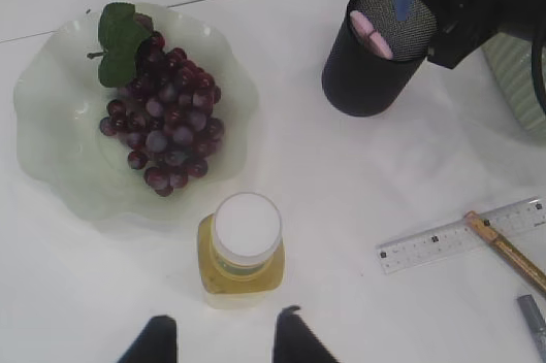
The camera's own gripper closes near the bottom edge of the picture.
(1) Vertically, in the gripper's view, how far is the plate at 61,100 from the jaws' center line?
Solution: 0.2 cm up.
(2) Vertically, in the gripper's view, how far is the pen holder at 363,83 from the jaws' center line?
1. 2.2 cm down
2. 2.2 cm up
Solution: 2
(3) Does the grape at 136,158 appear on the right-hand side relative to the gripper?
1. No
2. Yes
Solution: 1
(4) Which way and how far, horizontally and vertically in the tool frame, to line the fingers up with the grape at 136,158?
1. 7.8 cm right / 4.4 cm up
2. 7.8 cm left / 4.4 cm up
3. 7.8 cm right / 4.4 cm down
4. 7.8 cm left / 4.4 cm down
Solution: 4
